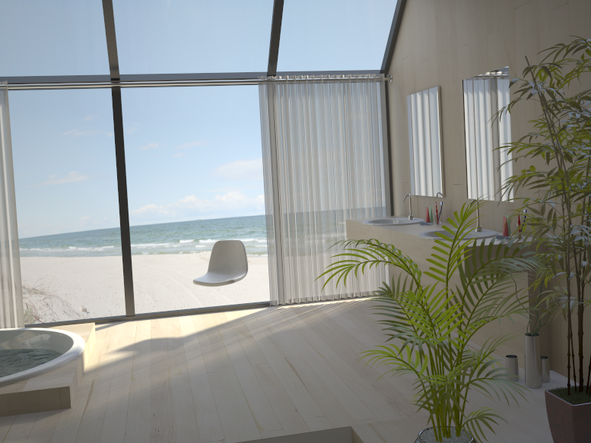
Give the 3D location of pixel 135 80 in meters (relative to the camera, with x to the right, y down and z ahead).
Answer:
(-1.39, -1.23, 5.86)

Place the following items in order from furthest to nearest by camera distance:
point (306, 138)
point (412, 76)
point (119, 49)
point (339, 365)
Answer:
point (119, 49)
point (306, 138)
point (412, 76)
point (339, 365)

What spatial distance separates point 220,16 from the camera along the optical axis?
15965 mm

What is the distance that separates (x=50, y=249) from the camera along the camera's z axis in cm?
1539

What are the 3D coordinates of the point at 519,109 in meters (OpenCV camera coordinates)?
(1.38, -0.69, 4.09)

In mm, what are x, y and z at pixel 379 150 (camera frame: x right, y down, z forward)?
(796, -667, 6302)

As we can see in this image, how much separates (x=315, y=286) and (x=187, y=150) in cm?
1051

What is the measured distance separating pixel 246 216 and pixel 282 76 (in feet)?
34.0

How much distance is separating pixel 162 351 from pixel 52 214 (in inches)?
450

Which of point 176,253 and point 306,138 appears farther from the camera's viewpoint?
point 176,253

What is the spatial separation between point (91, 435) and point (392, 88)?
13.5 feet

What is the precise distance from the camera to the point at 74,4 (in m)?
15.3

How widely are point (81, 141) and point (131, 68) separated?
2058 millimetres

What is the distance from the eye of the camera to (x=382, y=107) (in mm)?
6244

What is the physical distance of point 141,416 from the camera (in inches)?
143

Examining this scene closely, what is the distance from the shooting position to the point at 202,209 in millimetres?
16267

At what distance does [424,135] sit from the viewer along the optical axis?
5.52m

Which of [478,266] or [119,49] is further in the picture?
[119,49]

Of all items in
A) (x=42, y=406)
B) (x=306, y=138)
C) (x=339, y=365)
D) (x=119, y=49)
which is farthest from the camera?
(x=119, y=49)

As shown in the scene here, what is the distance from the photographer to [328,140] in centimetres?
617

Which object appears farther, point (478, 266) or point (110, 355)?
point (110, 355)

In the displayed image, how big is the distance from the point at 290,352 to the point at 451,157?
1893 mm

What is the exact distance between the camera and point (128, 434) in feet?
11.2
